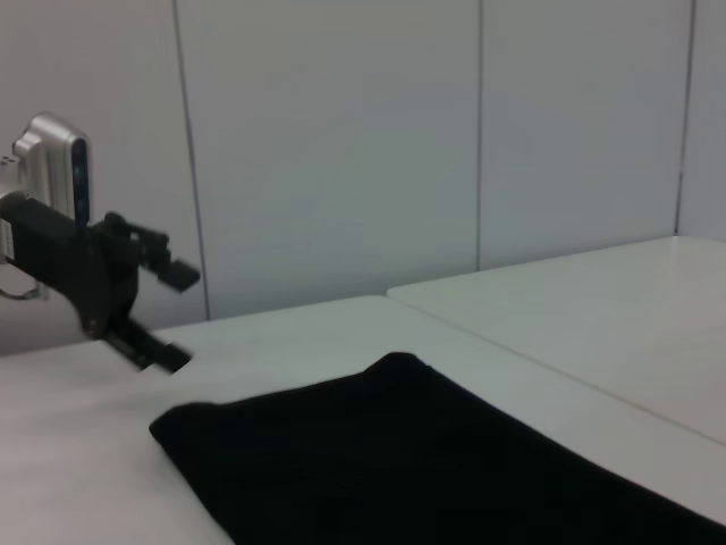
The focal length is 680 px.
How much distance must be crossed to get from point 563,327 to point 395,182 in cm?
31.3

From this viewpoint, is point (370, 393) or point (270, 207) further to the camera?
point (270, 207)

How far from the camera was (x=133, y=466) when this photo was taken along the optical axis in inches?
18.60

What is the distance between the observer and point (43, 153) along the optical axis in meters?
0.547

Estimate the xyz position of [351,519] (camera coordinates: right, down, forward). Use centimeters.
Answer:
(-1.1, 14.1, 39.5)

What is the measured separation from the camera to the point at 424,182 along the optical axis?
938mm

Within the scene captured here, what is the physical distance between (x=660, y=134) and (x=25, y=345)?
952 mm

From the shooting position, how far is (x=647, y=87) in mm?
1068

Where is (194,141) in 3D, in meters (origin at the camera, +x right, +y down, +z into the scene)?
(-0.203, -0.153, 0.799)

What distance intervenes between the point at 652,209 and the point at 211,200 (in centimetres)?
71.9

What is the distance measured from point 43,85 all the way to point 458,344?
0.507m

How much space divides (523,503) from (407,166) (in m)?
0.587

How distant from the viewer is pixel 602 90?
103.4 centimetres

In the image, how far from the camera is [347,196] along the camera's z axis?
893 mm

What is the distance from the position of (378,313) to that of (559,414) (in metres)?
0.303

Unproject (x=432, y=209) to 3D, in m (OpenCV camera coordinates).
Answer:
(0.087, -0.089, 0.952)

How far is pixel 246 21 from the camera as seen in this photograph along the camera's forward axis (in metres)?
0.796

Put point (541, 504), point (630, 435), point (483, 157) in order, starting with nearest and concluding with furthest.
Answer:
point (541, 504) → point (630, 435) → point (483, 157)

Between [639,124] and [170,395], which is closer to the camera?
[170,395]

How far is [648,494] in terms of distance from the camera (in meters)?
0.415

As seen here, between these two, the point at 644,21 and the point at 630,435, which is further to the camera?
the point at 644,21

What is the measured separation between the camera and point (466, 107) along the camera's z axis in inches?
37.07

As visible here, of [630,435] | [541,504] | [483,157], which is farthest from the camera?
[483,157]
